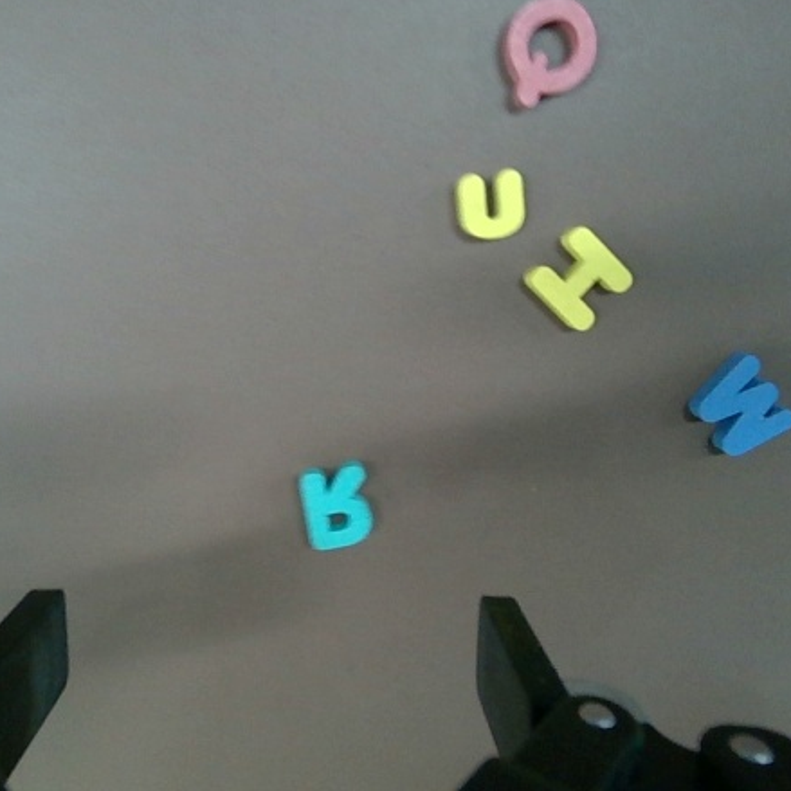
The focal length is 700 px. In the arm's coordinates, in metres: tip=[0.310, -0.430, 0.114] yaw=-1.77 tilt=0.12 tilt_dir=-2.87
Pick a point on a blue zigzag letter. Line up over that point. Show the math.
Blue zigzag letter: pixel (734, 399)
Where the gripper would land: (275, 461)
Gap right in the image ≈ 0.186 m
Gap up in the image ≈ 0.021 m
Image right, in the arm's axes = (cos(yaw), sin(yaw)) = (cos(-1.77), sin(-1.77)) = (-0.198, -0.980)
Image up, in the arm's axes = (-sin(yaw), cos(yaw)) = (0.980, -0.198)
Move = gap right · image right + gap up · image up = 0.186 · (-0.198, -0.980) + 0.021 · (0.980, -0.198) = (-0.016, -0.186) m
Target = tip + move = (0.310, -0.430) + (-0.016, -0.186) = (0.294, -0.616) m
Length of the move = √((-0.016)² + (-0.186)²) = 0.187 m
Already lined up (within 0.02 m)? 0.187 ≥ 0.02, so no
